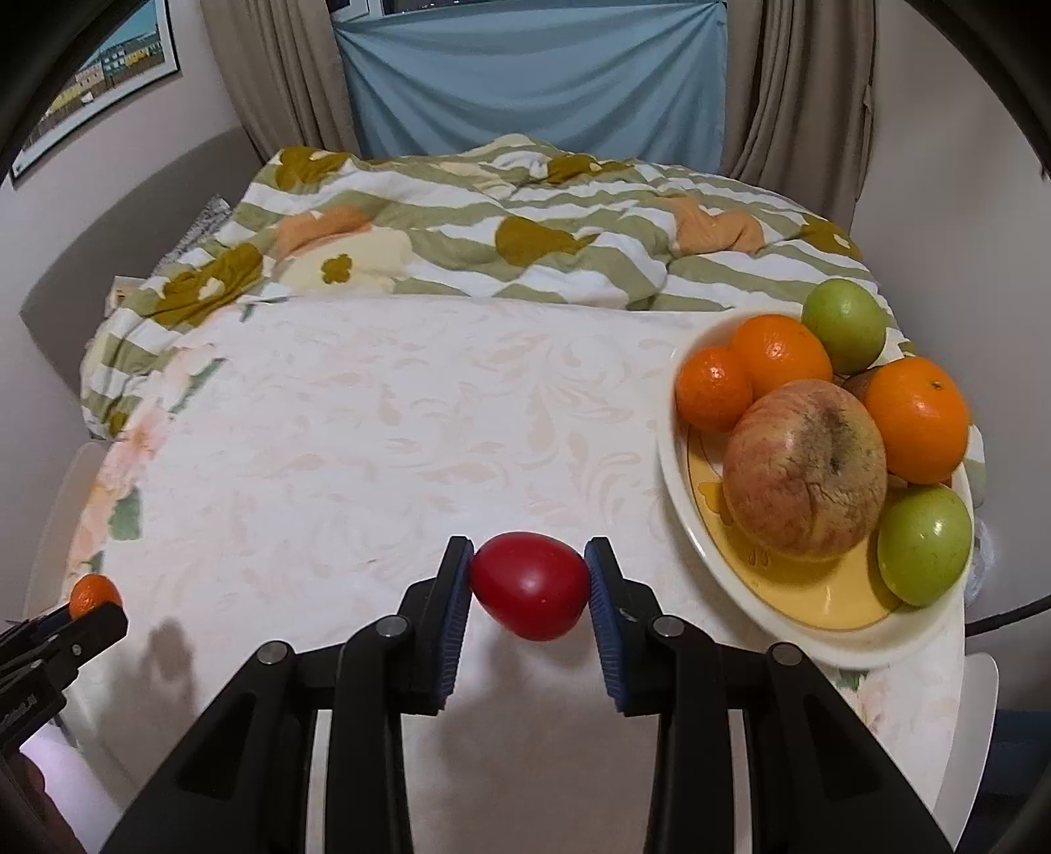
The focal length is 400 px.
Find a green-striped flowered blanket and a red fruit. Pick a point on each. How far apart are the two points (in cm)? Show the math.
Green-striped flowered blanket: at (516, 217), depth ~ 61.4 cm
Red fruit: at (531, 582), depth ~ 9.9 cm
Gap in the image plane ~ 43.3 cm
Depth gap = 61.4 - 9.9 = 51.5 cm
Straight-line distance = sqrt(gap in the image plane**2 + depth gap**2) = sqrt(43.3**2 + 51.5**2) = 67.3 cm
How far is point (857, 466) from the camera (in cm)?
10.6
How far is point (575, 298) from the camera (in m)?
0.470
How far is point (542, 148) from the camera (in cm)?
91.4
